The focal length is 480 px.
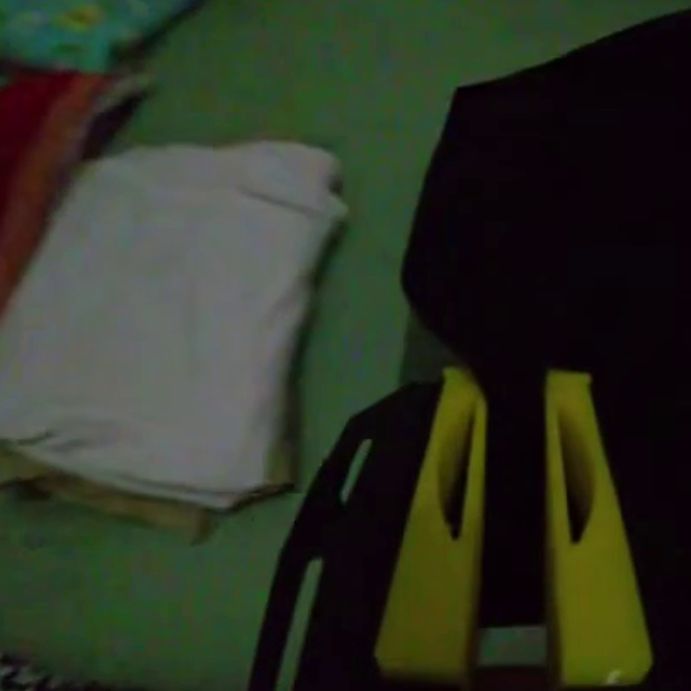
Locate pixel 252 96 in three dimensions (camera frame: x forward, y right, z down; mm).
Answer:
(626, -146, -333)

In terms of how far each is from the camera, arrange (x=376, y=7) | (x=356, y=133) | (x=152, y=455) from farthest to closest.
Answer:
(x=376, y=7) → (x=356, y=133) → (x=152, y=455)

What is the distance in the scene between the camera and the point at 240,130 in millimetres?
585

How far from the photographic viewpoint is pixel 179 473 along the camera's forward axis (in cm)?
32.5

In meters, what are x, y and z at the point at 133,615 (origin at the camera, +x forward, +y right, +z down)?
(0.333, -0.182, 0.196)

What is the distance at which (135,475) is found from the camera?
0.33 m

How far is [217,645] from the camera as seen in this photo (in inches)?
12.25

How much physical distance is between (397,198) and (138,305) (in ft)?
0.83

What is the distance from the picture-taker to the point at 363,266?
43.0cm

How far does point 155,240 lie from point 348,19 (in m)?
0.57

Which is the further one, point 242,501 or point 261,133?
point 261,133

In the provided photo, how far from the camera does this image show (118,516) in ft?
1.21

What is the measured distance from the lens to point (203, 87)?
670mm

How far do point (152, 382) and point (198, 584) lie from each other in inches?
5.87

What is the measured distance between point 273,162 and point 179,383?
0.22 meters

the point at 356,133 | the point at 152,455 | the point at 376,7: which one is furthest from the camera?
the point at 376,7

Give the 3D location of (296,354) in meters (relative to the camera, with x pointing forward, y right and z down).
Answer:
(0.400, -0.040, 0.007)

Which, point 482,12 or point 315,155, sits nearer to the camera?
point 315,155

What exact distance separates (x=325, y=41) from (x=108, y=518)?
0.69 meters

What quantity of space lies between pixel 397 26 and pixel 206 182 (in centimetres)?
48.1

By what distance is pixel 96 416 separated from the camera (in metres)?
0.34

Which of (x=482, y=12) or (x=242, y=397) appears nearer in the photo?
(x=242, y=397)

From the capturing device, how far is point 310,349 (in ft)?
1.31
